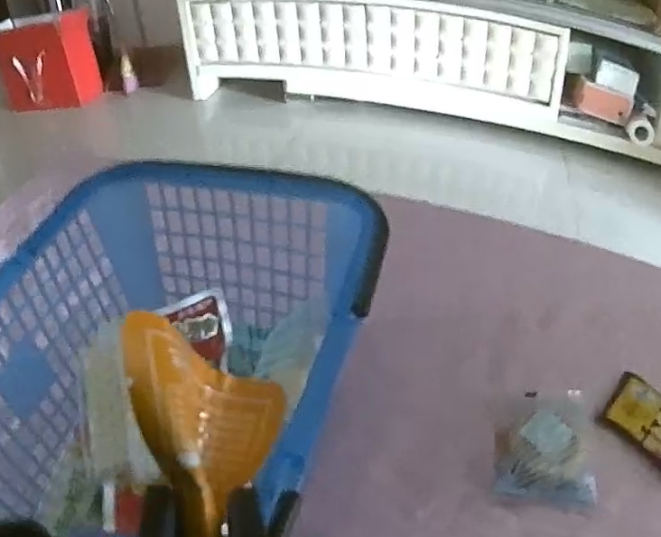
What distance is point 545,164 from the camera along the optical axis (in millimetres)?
1464

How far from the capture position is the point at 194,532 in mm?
97

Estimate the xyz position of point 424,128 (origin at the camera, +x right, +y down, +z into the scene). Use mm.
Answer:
(288, -412, 1579)

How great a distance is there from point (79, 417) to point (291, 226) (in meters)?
0.171

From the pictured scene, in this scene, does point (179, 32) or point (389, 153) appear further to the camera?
point (179, 32)

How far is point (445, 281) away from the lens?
424 mm

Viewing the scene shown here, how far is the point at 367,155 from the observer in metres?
1.465

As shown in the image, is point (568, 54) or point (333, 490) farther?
point (568, 54)

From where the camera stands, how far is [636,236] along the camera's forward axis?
4.097 feet

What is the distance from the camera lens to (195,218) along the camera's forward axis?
1.051ft

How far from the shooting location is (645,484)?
292mm

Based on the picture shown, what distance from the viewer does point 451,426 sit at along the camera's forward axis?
32.5 cm

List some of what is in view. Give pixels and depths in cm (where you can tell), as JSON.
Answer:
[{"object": "orange packet", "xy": [199, 416], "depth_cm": 11.5}, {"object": "dark packet", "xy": [650, 430], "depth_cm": 31.3}, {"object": "clear bag", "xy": [542, 452]}]

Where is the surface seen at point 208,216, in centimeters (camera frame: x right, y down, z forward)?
(-7.0, -3.1, 31.6)

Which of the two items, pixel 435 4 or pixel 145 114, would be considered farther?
pixel 145 114

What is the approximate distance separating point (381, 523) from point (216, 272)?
17.8 centimetres

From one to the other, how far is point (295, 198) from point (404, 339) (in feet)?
0.454

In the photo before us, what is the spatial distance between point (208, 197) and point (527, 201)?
3.849 feet
